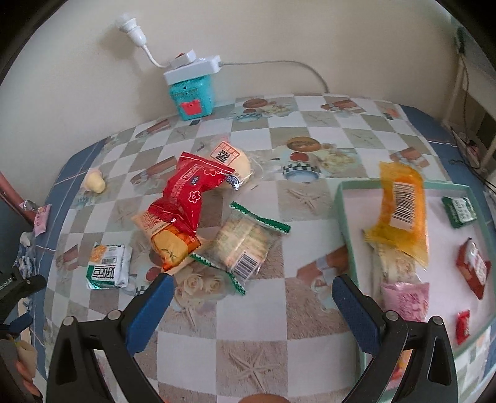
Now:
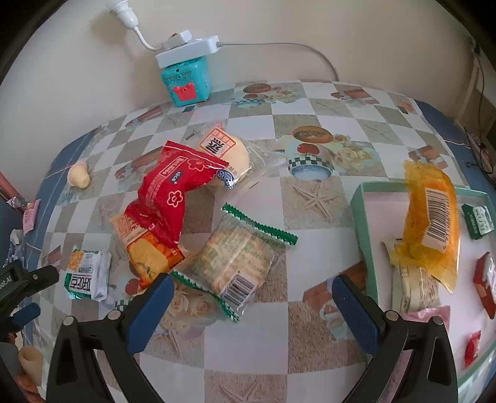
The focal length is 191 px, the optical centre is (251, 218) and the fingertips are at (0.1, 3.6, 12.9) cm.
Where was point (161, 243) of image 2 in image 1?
[182, 233]
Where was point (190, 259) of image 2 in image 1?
[205, 245]
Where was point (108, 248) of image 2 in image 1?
[128, 243]
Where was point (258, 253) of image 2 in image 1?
[260, 238]
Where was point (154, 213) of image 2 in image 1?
[176, 209]
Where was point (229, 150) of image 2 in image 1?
[234, 159]
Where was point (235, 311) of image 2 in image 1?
[242, 285]
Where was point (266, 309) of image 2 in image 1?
[267, 284]
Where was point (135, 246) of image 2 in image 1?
[159, 236]
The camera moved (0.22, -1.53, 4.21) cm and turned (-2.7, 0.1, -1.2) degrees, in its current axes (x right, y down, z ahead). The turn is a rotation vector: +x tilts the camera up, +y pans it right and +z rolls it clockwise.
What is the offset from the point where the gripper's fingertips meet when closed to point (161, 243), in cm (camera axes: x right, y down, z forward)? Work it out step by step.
Match in image 1: (182, 233)
Lens distortion: too large to triangulate
Depth ~ 13.8 cm
Right of the camera ~ -7.1 cm
Down from the camera ~ 2.0 cm
Offset = (right, down, depth) - fingertips = (-7.1, 2.0, 13.8) - (0.1, 3.6, 12.9) = (-7.2, -1.6, 0.9) cm
Between the fingers? no
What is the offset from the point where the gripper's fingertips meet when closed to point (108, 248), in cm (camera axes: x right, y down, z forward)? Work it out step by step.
Match in image 1: (128, 243)
Lens distortion: too large to triangulate
Depth ~ 17.8 cm
Right of the camera ~ -17.1 cm
Down from the camera ~ 3.6 cm
Offset = (right, down, depth) - fingertips = (-17.1, 3.6, 17.8) - (0.1, 3.6, 12.9) = (-17.2, 0.0, 4.9) cm
Between the fingers? no
